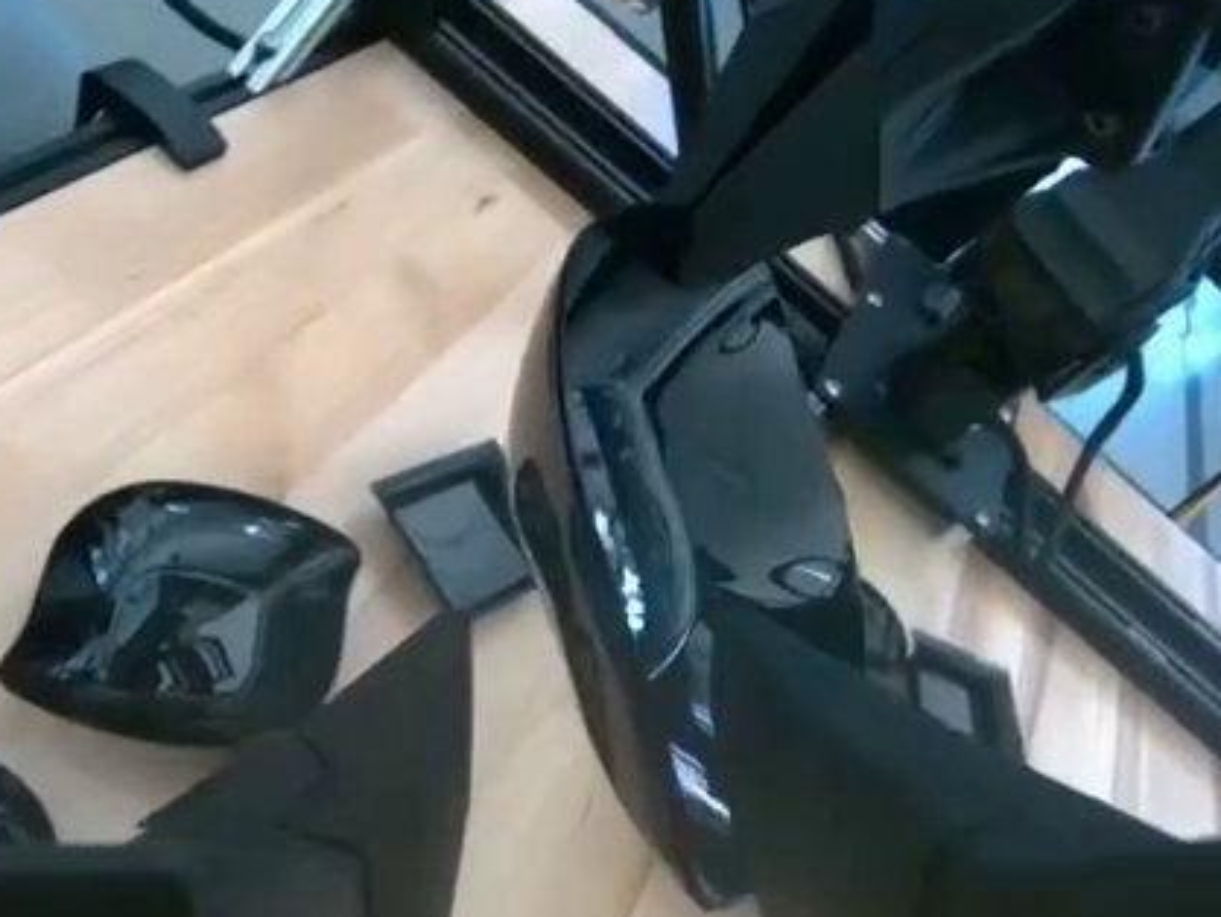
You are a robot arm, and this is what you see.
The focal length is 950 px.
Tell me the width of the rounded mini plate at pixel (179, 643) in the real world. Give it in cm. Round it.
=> Approximately 9 cm.
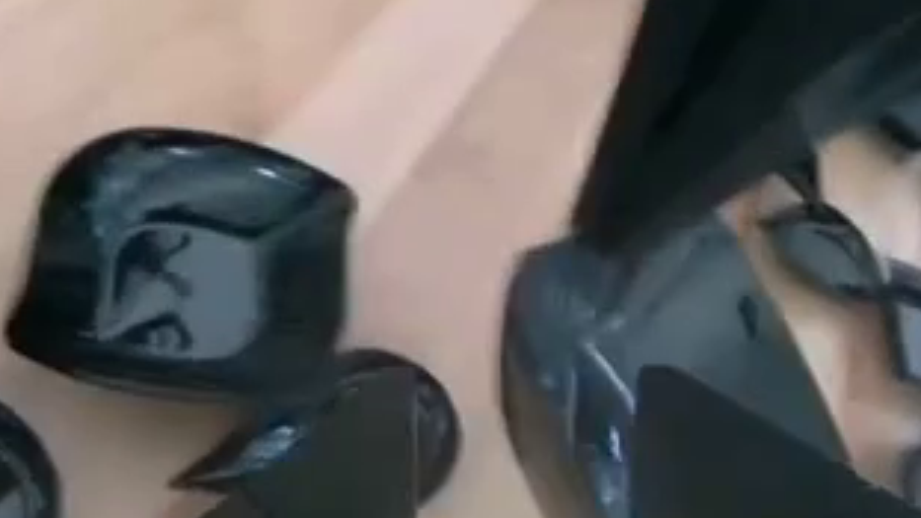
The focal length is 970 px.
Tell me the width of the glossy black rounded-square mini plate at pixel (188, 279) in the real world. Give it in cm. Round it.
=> Approximately 9 cm.
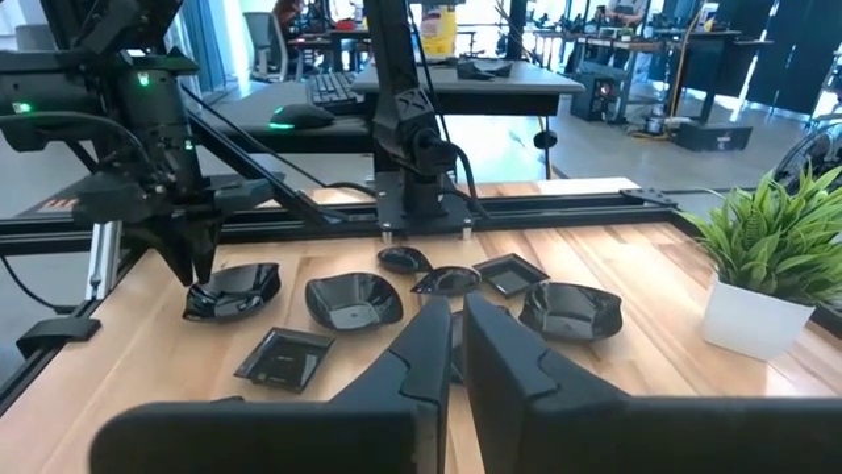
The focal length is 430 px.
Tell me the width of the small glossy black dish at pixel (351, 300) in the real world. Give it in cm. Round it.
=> Approximately 9 cm.
